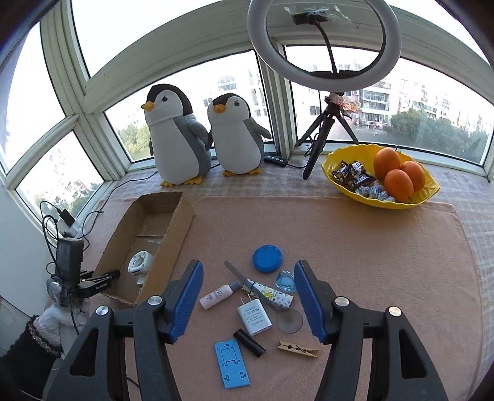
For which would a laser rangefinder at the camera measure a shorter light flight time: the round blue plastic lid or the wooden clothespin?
the wooden clothespin

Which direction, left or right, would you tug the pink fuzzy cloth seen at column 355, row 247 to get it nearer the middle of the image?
left

